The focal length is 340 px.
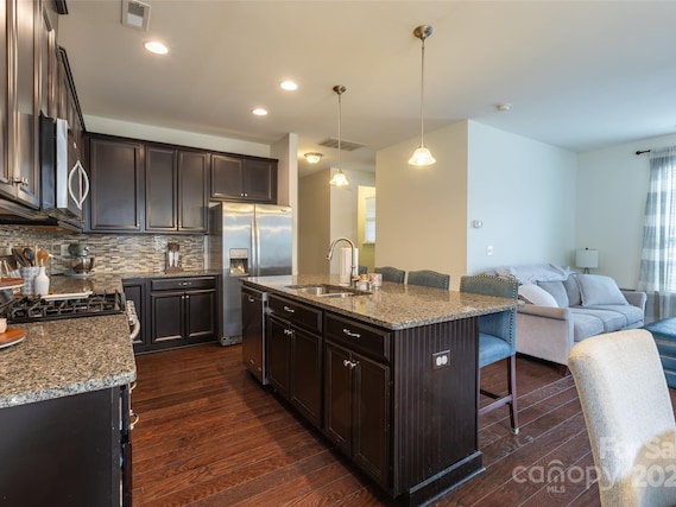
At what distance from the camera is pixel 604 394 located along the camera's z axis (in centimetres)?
90

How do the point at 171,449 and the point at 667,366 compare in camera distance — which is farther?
the point at 667,366

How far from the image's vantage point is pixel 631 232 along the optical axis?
196 inches

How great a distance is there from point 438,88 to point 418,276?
1823 mm

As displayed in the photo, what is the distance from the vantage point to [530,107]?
3.73 metres

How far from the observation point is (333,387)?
6.51ft

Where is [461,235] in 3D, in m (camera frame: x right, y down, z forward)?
(1.51, -0.22, 4.15)

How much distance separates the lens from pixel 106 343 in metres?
1.25

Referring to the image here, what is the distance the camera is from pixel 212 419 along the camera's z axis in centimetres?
247

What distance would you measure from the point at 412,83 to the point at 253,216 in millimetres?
2416

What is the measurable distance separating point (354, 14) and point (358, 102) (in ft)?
4.63

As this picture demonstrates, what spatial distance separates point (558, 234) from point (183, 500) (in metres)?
5.85

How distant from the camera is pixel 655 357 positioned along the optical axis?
109cm

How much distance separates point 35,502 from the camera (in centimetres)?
86

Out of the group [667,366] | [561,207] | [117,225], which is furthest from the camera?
[561,207]

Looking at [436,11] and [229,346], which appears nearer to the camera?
[436,11]

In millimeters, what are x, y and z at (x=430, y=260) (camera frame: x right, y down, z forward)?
(1243, 95, 4551)

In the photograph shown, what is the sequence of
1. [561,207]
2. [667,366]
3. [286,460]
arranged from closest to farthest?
[286,460]
[667,366]
[561,207]

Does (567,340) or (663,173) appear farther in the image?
(663,173)

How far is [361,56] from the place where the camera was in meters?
2.73

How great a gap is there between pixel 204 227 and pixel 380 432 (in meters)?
3.70

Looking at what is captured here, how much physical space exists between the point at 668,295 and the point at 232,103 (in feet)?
20.0

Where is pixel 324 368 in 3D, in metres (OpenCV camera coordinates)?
(-0.08, 0.69, 2.05)
